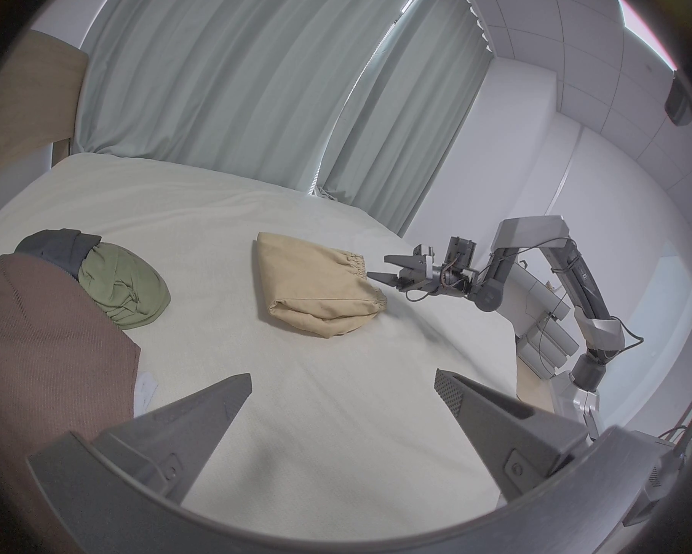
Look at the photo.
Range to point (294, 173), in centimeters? approx. 115.2 centimeters
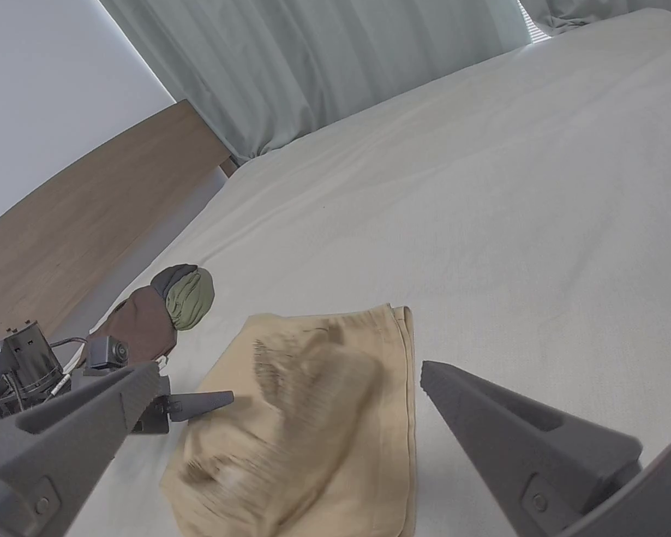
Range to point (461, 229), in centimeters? approx. 33.2 centimeters
